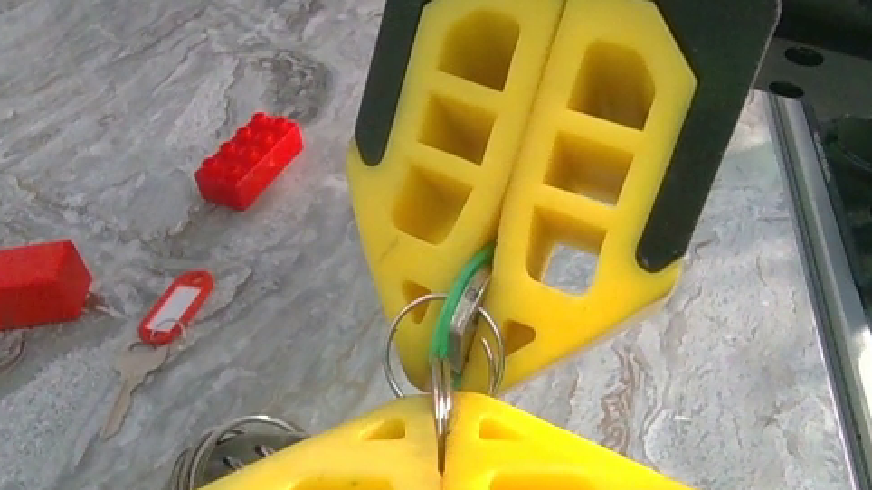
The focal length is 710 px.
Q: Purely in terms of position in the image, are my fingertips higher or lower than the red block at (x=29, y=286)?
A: The fingertips are lower in the image.
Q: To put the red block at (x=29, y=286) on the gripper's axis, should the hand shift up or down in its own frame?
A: It's down in the gripper's frame.
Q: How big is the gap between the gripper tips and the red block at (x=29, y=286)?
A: It measures 30.8 cm.
